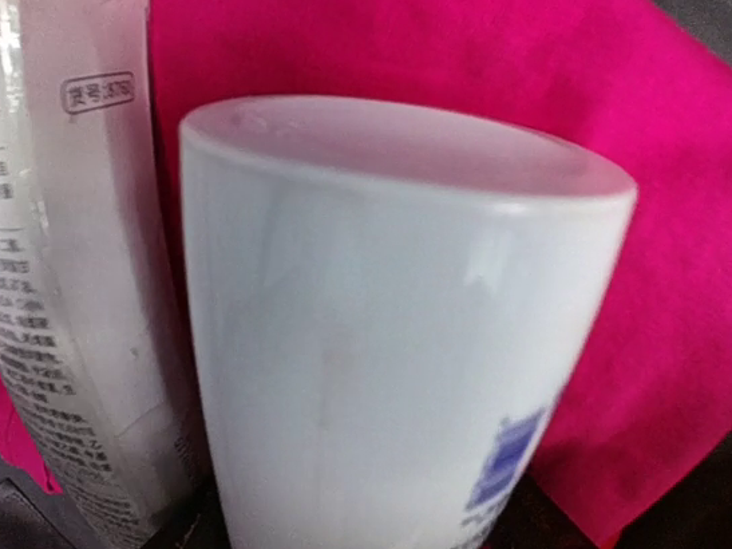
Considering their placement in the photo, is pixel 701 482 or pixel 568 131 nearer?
pixel 568 131

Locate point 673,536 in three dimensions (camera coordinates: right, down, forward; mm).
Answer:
(99, 86, 108)

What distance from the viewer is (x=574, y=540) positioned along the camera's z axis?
0.06m

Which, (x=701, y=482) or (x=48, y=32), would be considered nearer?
(x=48, y=32)

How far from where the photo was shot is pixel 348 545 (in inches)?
2.07

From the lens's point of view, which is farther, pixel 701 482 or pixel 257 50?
pixel 701 482

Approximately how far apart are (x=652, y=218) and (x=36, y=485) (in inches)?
11.07

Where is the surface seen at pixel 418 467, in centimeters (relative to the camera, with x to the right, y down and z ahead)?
(0.5, 2.1, 4.6)

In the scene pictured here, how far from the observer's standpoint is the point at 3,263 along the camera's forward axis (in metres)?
0.05

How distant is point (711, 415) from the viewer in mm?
61

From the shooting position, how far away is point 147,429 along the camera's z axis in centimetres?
6.7

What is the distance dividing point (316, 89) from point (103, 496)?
79mm

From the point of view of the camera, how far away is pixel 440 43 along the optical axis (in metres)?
0.05

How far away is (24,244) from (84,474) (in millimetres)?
44

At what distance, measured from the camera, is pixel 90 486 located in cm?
6.7

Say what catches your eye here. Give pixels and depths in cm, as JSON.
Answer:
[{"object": "white bottle", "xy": [387, 347], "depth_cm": 3.9}]

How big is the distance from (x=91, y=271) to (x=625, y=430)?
88mm

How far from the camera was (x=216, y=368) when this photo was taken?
0.05 meters
